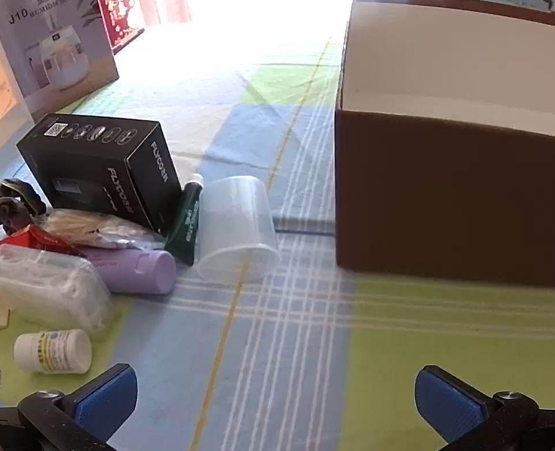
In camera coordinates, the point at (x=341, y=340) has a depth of 247 mm.
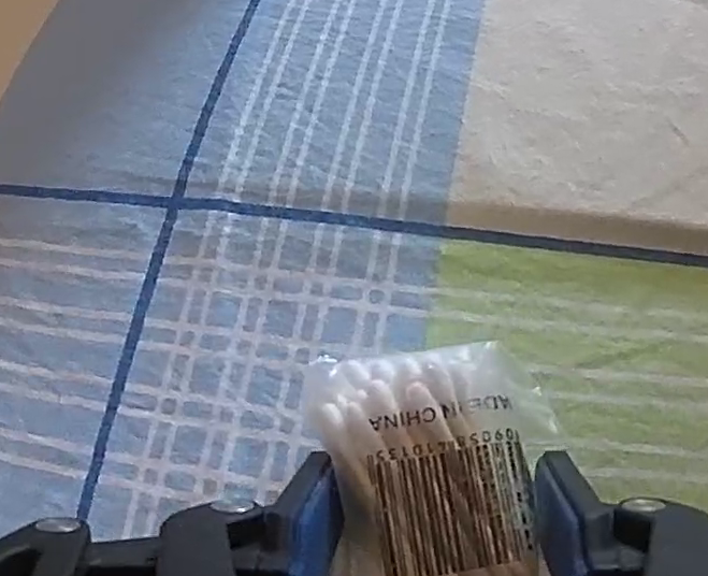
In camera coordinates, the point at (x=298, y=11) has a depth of 240 mm.
